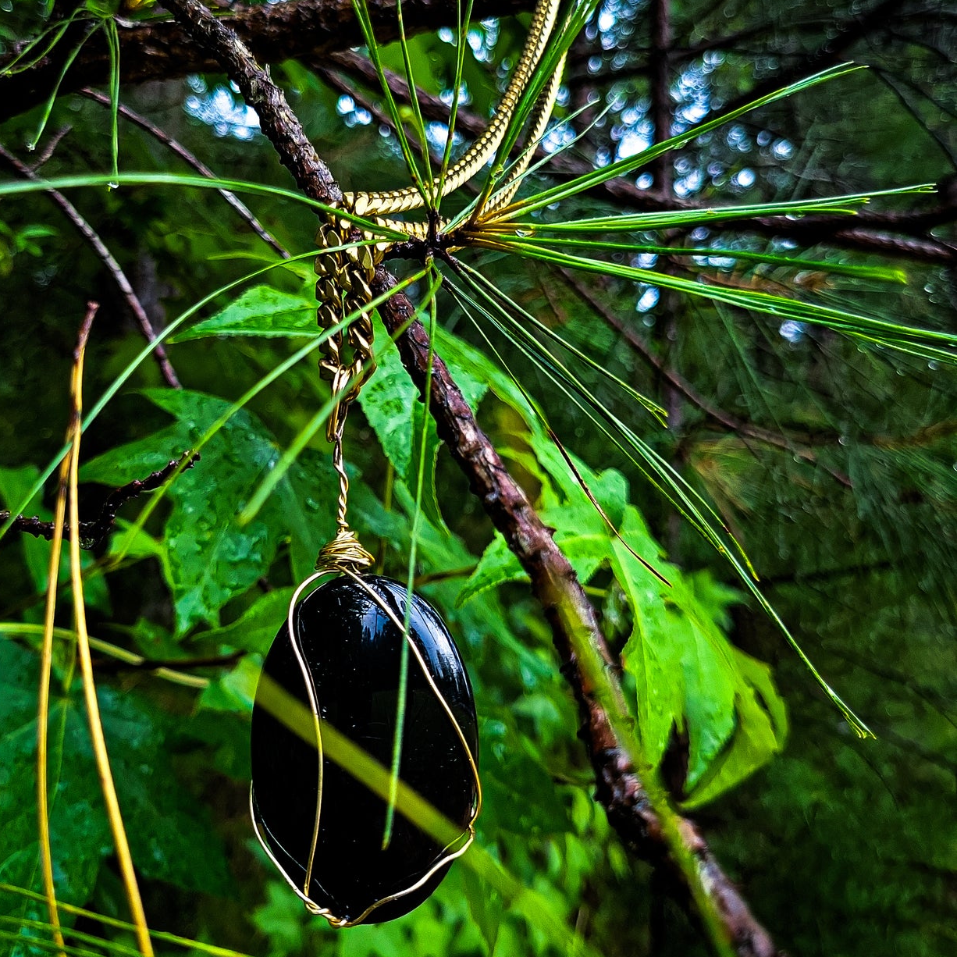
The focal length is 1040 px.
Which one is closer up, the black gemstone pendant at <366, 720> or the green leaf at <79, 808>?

Comparing the black gemstone pendant at <366, 720> with the green leaf at <79, 808>, the nearer to the camera is the black gemstone pendant.

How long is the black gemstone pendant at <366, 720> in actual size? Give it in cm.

The longest visible dimension of the black gemstone pendant at <366, 720> is 4.6 cm.

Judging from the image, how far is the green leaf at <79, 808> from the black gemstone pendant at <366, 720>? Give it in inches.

The distance from the green leaf at <79, 808> to the black gemstone pendant at <366, 720> is 3.8 in.

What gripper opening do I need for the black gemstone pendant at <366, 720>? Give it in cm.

The real-world width of the black gemstone pendant at <366, 720> is close to 3.0 cm.

